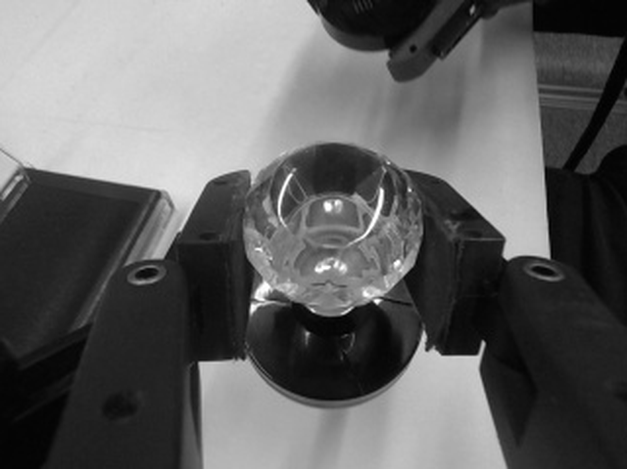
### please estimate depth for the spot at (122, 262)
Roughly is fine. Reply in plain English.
I'd estimate 19 cm.

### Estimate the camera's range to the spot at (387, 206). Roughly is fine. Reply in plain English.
About 8 cm.

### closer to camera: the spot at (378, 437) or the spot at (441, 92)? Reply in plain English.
Should be the spot at (378, 437).

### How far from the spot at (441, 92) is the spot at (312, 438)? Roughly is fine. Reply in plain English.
It comes to 20 cm.

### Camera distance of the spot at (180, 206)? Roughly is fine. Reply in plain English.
Roughly 22 cm from the viewpoint.

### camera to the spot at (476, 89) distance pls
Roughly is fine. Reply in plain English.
Somewhere near 25 cm.

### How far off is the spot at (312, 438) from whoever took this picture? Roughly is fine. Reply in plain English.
It's roughly 16 cm from the lens.

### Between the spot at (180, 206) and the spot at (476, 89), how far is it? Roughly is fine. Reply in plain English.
18 cm

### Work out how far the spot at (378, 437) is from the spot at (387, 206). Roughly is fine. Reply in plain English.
That's roughly 12 cm.

